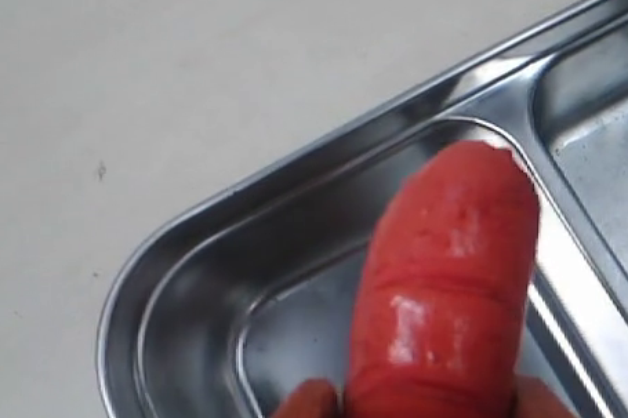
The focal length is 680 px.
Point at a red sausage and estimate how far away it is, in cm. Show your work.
Pixel: (440, 300)
Edges: (350, 368), (514, 382)
Apparent span = √((514 - 350)² + (382 - 368)²) = 165 px
True span ≈ 2.7 cm
Distance from the camera = focal length × true span / apparent span = 680 × 2.7 / 165 = 11.1 cm
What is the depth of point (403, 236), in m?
0.113
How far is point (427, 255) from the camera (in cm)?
10.8
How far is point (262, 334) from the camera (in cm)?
22.9
